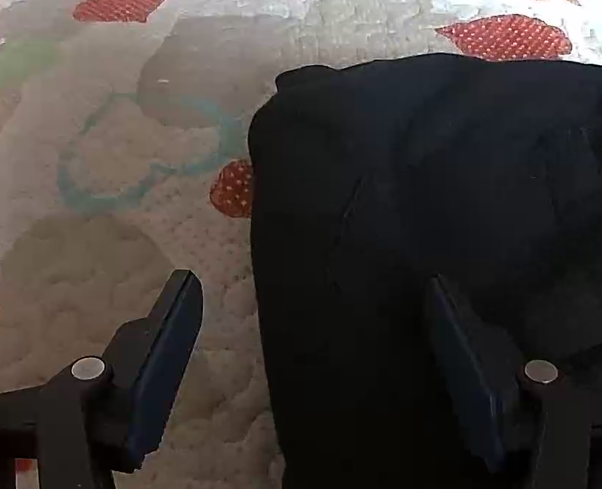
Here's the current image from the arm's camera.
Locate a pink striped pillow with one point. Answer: Not visible
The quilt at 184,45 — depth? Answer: Approx. 26.8 cm
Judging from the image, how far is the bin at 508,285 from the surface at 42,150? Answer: No bin in this image
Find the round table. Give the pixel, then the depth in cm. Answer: Not in the image
